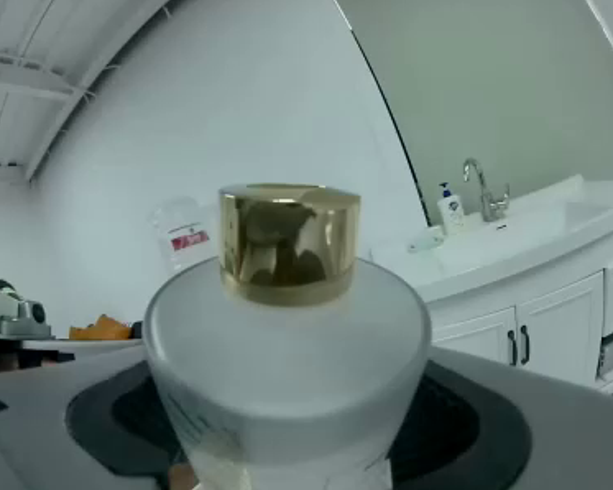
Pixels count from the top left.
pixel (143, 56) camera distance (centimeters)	132
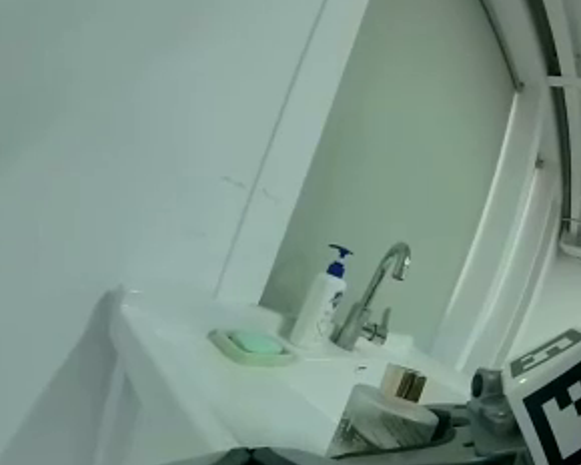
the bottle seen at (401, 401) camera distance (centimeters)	18
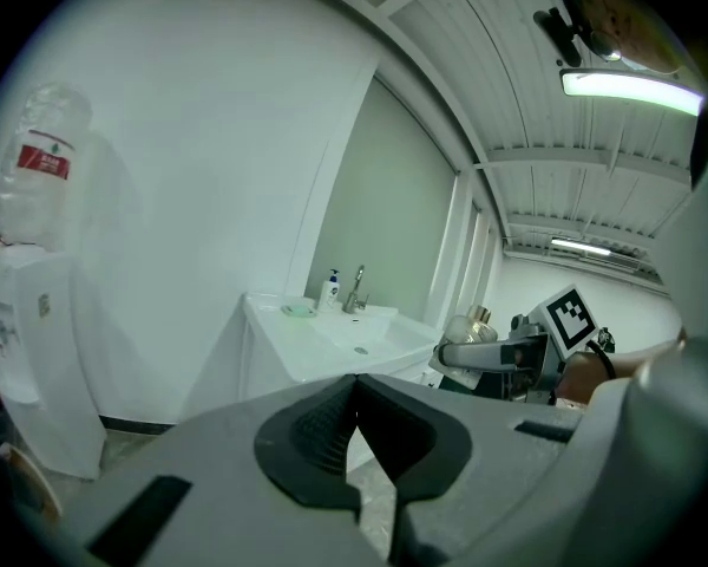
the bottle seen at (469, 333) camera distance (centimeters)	18
